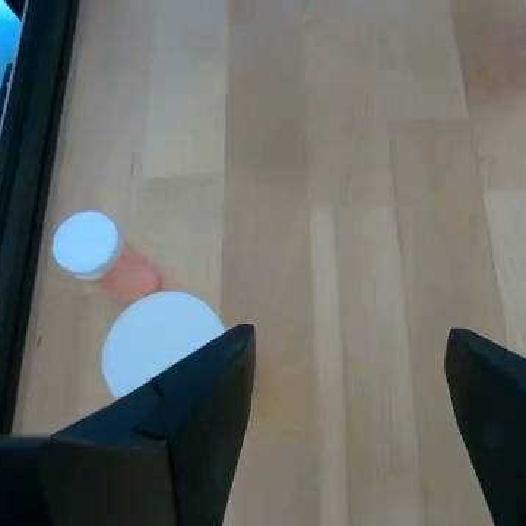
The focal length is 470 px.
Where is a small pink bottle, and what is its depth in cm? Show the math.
Location: (92, 250)
Endpoints: (87, 279), (125, 241)
Size in the image = sqrt((125 - 87)^2 + (279 - 241)^2) = 54 px
Physical size ≈ 2.1 cm
Depth = focal length * physical size / size in the image = 470 * 2.1 / 54 = 18.3 cm
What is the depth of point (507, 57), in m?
0.283
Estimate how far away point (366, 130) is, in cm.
27.0
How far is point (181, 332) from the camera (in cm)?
16.9
